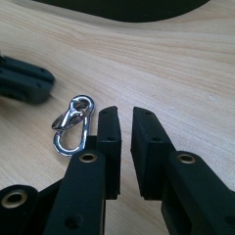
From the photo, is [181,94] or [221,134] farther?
[181,94]

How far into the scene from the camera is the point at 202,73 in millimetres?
158

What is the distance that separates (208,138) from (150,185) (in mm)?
67

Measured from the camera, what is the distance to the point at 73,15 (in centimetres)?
22.9

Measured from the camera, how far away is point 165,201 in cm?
7.8

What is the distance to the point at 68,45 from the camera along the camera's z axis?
204 mm

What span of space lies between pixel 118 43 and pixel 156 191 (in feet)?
0.478

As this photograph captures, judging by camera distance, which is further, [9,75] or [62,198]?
[9,75]

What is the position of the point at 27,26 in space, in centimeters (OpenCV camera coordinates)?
(-10.2, -10.3, 23.7)

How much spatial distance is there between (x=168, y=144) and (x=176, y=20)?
6.16 inches

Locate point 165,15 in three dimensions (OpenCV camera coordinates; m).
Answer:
(0.044, -0.093, 0.194)

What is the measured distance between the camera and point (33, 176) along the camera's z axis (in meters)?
0.139

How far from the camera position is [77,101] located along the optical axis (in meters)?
0.157

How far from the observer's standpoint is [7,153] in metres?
0.152

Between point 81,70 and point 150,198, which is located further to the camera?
point 81,70

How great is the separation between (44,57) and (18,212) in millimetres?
177

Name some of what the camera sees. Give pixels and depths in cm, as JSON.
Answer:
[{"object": "silver clip", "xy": [73, 125], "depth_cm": 15.2}]

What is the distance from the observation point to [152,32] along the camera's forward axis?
191 mm
